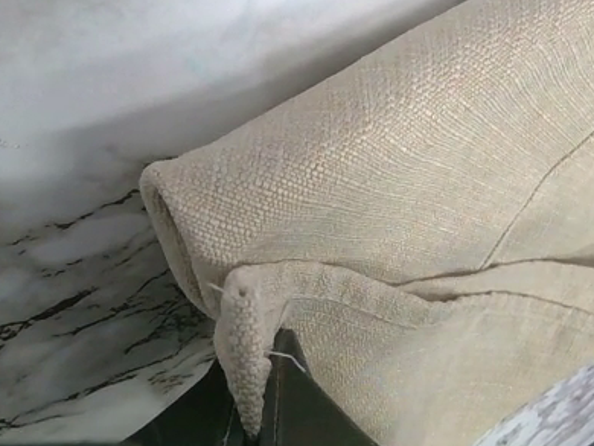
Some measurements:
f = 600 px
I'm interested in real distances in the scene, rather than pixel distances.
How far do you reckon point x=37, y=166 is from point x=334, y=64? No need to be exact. 66 mm or so.
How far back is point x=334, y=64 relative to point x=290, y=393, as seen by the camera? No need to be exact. 37 mm behind.
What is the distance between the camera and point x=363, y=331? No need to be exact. The camera is 174 mm from point x=363, y=331.
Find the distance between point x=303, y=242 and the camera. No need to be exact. It's 138 mm away.
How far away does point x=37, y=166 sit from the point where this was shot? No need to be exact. It's about 104 mm away.
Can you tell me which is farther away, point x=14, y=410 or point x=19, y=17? point x=14, y=410
